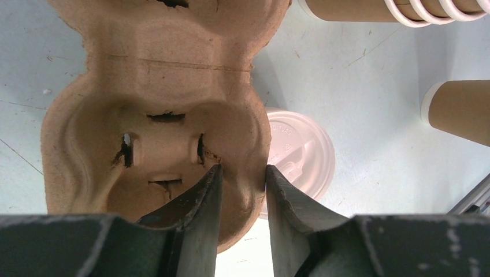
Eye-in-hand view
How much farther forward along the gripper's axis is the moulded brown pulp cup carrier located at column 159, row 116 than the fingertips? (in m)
0.014 m

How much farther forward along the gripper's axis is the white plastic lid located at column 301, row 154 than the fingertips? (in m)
0.044 m

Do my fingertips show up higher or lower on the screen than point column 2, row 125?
lower

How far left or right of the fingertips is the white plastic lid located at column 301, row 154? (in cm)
right 4.9 cm

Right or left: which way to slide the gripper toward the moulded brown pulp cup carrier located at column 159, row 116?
left

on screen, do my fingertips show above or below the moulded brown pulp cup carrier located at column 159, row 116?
below

